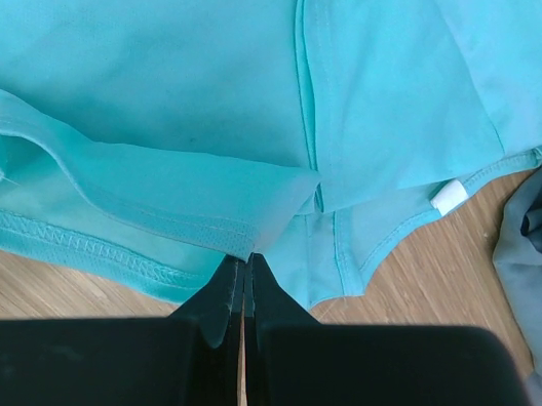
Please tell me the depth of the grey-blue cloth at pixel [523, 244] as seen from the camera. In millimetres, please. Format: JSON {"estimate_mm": 302}
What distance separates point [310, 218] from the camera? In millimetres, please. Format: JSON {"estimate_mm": 261}
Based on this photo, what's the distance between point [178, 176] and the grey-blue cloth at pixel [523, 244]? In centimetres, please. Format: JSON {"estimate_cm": 26.0}
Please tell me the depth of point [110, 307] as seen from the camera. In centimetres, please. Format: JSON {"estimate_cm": 24.2}
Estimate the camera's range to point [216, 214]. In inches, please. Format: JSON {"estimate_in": 6.7}
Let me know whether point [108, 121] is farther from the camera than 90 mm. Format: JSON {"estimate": true}
